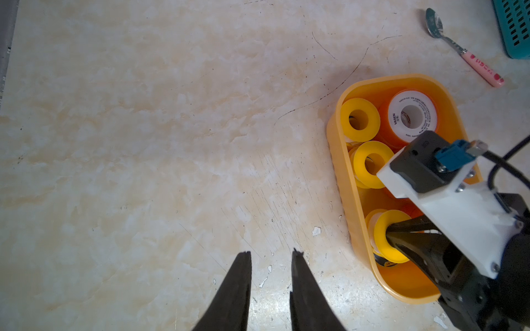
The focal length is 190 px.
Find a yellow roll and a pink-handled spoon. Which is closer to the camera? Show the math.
Yellow roll: pixel (359, 114), depth ≈ 25.4 cm
Pink-handled spoon: pixel (435, 26), depth ≈ 32.3 cm
Depths: 25.4 < 32.3
Closer: yellow roll
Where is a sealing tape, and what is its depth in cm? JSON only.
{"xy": [409, 116], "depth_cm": 25.6}
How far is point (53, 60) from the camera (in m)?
0.28
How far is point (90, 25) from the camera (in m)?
0.29
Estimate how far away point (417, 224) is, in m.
0.19
